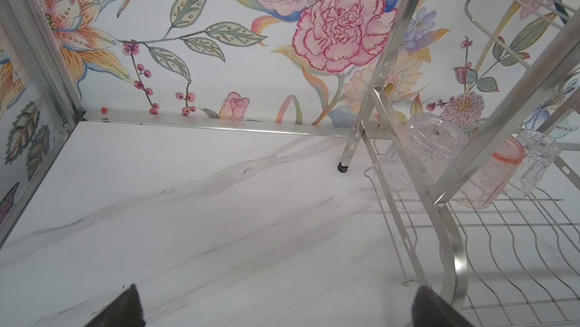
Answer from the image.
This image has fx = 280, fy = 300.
The straight-line distance between the gripper tips and the dish rack at 517,270 is 44 centimeters.
